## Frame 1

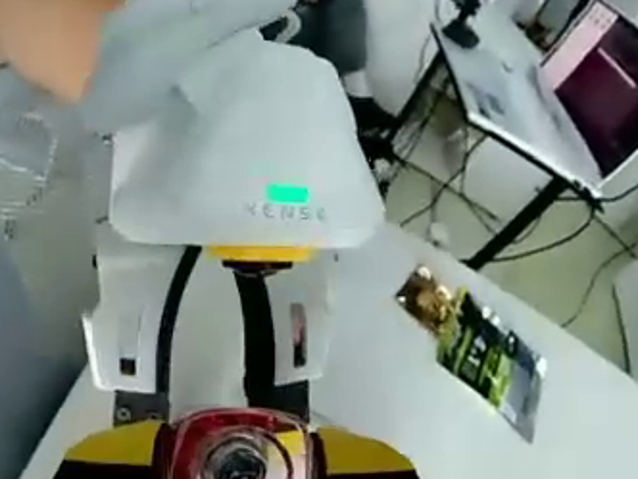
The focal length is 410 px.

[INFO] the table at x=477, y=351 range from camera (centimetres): 39
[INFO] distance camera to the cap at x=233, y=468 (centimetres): 9
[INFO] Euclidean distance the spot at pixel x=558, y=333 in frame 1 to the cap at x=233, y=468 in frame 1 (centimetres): 53
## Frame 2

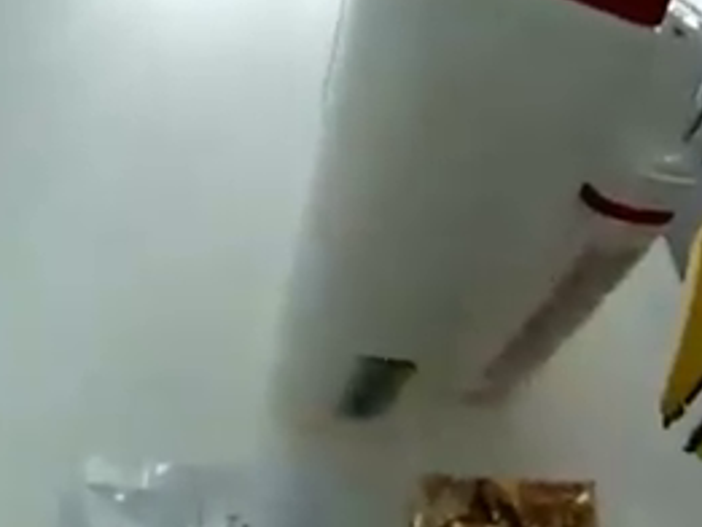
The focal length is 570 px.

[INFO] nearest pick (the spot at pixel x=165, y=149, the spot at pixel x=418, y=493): spot at pixel x=418, y=493
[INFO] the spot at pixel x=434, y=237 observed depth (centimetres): 9
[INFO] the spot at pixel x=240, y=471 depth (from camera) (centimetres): 13
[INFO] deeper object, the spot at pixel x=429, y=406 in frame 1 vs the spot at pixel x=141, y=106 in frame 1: spot at pixel x=429, y=406 in frame 1
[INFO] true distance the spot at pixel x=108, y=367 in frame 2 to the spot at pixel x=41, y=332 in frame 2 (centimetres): 2
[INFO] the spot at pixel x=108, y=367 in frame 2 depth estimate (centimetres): 14
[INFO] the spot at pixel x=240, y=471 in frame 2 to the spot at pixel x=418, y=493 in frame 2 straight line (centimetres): 5
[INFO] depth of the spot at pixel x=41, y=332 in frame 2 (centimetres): 14
